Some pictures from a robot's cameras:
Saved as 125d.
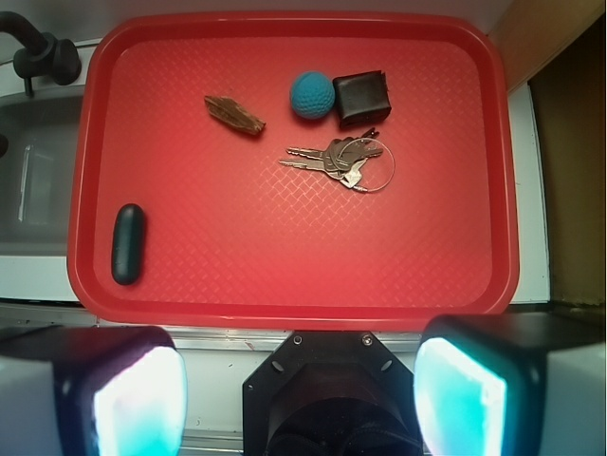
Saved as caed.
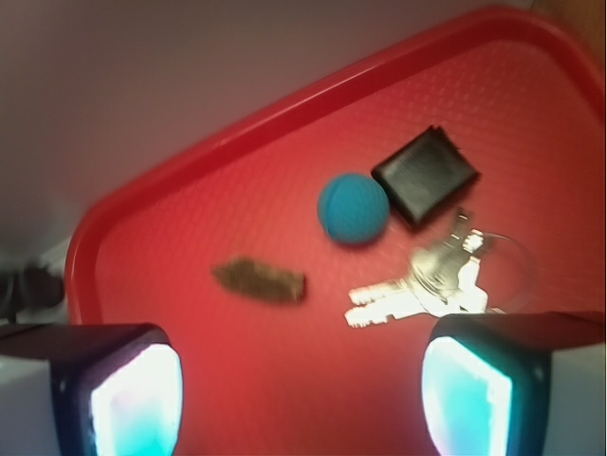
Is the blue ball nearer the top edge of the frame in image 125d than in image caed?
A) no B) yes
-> B
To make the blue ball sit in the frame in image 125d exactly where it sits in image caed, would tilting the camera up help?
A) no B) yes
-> B
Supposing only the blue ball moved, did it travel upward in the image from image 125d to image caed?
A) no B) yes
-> A
